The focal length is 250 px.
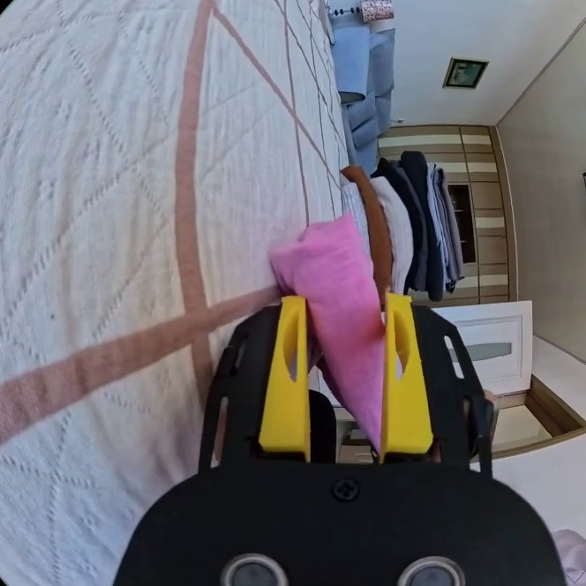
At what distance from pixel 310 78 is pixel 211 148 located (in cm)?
40.5

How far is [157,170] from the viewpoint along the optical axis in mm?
81

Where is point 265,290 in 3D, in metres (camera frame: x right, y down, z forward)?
(-0.019, -0.002, 0.168)

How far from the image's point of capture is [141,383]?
73 mm

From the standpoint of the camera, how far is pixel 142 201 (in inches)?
2.99

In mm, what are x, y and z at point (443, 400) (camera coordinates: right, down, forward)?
(46, 34, 63)

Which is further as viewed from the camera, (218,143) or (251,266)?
(251,266)

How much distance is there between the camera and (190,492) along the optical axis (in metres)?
0.046

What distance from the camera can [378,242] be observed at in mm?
581

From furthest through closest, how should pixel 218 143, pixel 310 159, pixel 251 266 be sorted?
pixel 310 159
pixel 251 266
pixel 218 143

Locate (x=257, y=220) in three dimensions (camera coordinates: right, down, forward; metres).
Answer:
(-0.024, -0.047, 0.159)

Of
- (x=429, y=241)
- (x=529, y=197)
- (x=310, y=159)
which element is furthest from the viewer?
(x=529, y=197)

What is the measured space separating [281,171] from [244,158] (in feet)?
0.216

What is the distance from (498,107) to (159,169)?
14.387 ft

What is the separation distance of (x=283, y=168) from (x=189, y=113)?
125 millimetres

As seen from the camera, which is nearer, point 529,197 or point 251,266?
point 251,266

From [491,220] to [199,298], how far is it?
14.261 ft

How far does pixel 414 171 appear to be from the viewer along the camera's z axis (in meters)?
0.514

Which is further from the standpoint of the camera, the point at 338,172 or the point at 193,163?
the point at 338,172

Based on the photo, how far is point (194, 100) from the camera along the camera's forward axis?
95 millimetres

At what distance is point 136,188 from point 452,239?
636 millimetres

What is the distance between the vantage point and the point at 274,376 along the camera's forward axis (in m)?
0.082

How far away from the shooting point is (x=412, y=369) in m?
0.075
